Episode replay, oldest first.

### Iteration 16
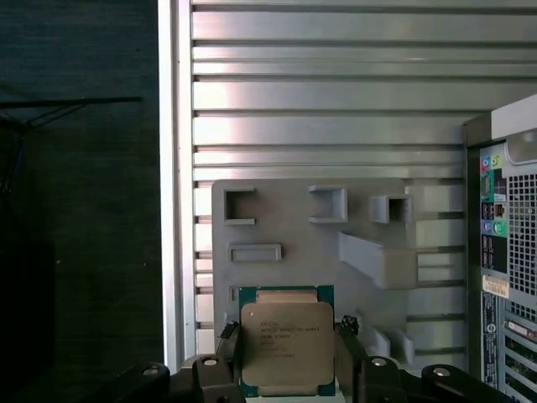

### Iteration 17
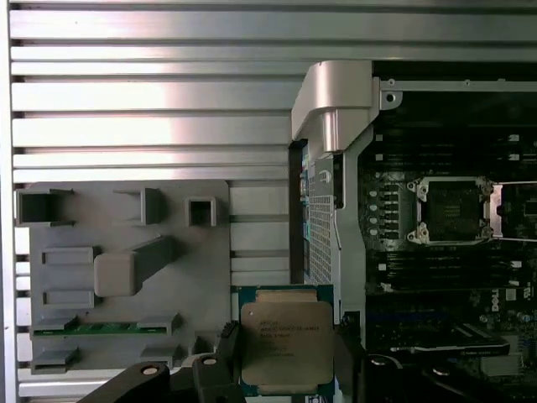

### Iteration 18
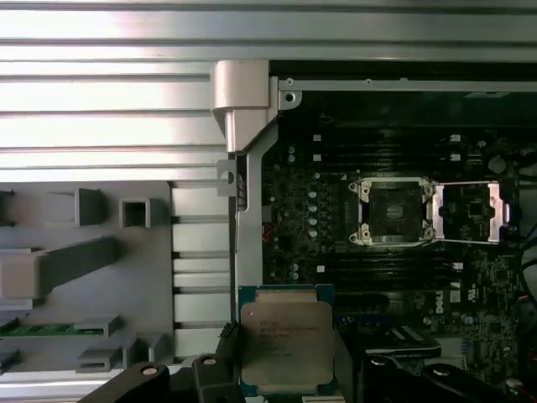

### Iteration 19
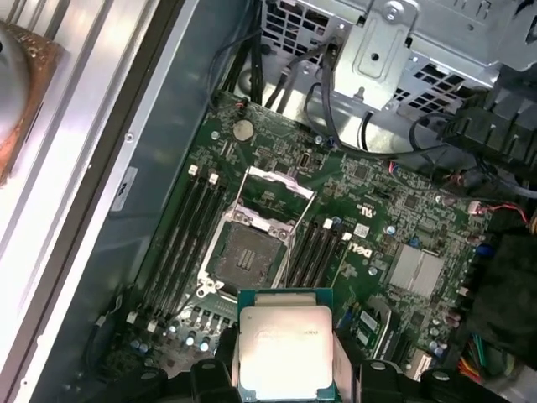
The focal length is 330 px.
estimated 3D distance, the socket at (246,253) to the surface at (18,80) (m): 0.277
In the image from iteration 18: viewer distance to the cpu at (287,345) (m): 0.154
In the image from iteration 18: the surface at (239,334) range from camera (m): 0.150
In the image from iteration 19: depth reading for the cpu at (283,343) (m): 0.152
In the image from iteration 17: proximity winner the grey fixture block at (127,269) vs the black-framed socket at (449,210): grey fixture block
